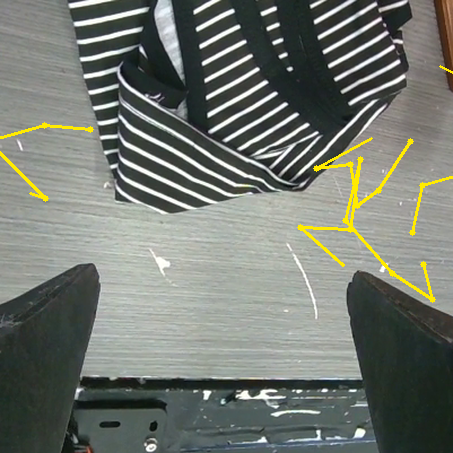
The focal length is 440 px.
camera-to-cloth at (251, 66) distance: 0.276 m.
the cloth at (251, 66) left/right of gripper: Right.
